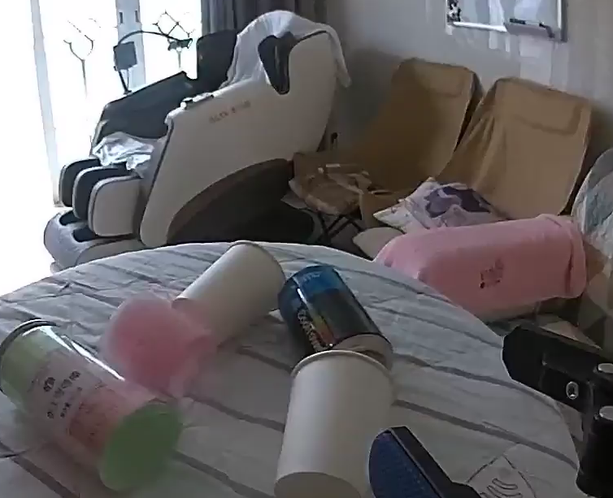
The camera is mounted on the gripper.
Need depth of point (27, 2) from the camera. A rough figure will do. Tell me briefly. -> The depth of point (27, 2) is 2268 mm.
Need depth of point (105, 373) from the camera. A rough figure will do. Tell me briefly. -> The depth of point (105, 373) is 285 mm.
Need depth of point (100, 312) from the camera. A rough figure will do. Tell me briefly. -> The depth of point (100, 312) is 451 mm.
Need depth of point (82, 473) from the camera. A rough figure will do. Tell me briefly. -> The depth of point (82, 473) is 276 mm.
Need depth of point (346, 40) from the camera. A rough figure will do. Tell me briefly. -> The depth of point (346, 40) is 2625 mm.
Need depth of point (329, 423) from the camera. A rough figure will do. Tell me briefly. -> The depth of point (329, 423) is 275 mm.
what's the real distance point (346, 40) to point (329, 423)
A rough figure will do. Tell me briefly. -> As the crow flies, point (346, 40) to point (329, 423) is 2672 mm.
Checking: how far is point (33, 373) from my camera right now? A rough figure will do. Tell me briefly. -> Looking through the camera, point (33, 373) is about 281 mm away.
